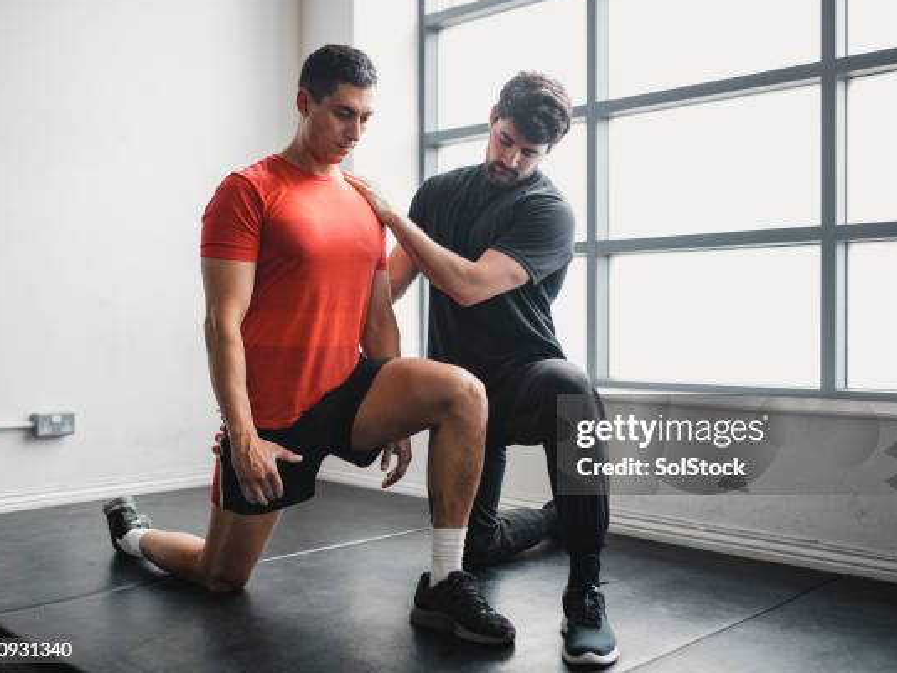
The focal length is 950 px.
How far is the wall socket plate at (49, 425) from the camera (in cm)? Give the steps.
Endpoints: (29, 426), (75, 425)
Real size: about 17.4 cm
Size in pixels = sqrt((75 - 29)^2 + (426 - 425)^2) = 46 px
Depth = focal length * real size / size in pixels = 950 * 17.4 / 46 = 359.3 cm
